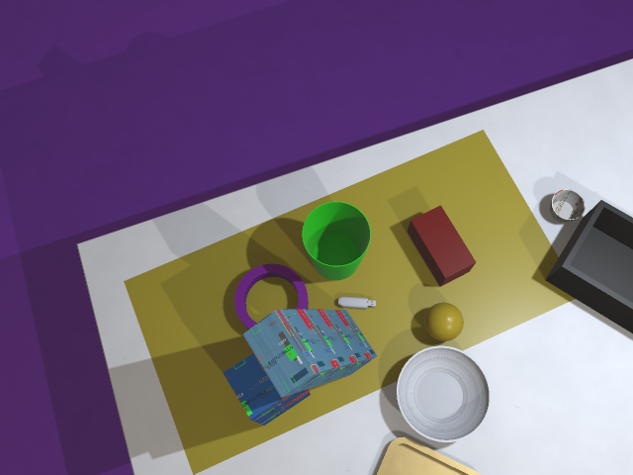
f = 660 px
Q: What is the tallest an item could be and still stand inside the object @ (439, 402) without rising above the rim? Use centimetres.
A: 3.1
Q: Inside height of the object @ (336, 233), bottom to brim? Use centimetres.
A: 10.5
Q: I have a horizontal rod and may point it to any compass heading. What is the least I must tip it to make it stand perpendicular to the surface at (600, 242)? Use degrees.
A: 90
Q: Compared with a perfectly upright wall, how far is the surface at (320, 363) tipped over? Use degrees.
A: 21
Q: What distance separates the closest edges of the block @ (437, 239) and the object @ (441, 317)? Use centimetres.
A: 2.9
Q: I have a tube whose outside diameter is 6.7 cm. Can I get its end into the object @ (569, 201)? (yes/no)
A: No
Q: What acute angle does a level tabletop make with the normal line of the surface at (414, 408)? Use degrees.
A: 50
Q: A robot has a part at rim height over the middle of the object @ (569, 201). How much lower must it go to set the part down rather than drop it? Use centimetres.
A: 2.6
